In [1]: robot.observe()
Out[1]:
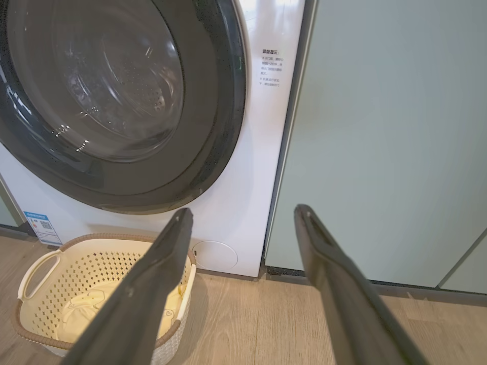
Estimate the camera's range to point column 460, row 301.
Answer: 64.4 centimetres.
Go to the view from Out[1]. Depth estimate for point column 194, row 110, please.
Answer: 37.1 centimetres.
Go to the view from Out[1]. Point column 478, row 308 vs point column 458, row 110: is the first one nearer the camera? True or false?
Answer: False.
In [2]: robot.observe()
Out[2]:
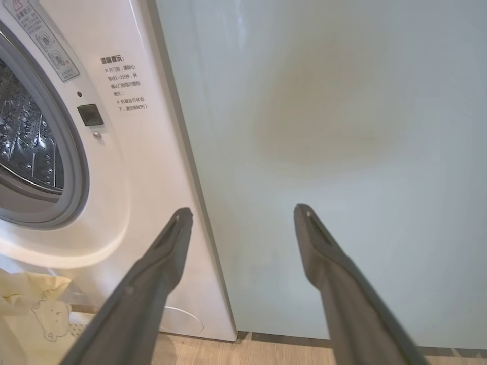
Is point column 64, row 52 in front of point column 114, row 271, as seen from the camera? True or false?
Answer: True.
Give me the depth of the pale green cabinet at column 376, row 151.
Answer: 22.3 centimetres.
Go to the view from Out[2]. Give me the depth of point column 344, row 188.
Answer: 24.9 centimetres.
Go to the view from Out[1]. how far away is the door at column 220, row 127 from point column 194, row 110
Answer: 4.7 centimetres.
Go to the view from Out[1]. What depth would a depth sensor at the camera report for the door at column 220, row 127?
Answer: 36.6 centimetres.
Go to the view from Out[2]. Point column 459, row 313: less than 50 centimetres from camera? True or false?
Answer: True.
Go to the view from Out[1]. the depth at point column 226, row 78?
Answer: 32.6 centimetres.
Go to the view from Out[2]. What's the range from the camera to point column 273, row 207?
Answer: 27.5 centimetres.
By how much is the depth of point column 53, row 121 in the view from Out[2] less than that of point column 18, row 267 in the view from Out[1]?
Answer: 37.0 centimetres.
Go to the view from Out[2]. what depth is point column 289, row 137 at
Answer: 22.7 centimetres.
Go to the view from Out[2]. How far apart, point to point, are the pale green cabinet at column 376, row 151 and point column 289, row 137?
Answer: 8.0 centimetres.
